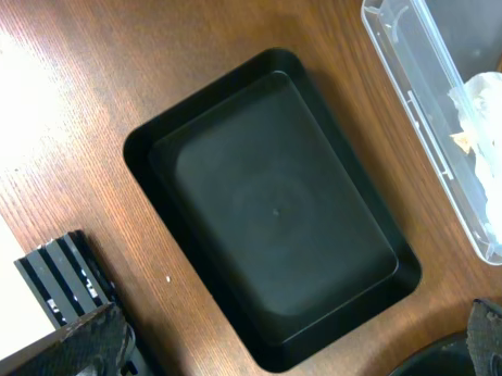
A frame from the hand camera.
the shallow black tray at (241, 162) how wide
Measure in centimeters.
19.7 cm
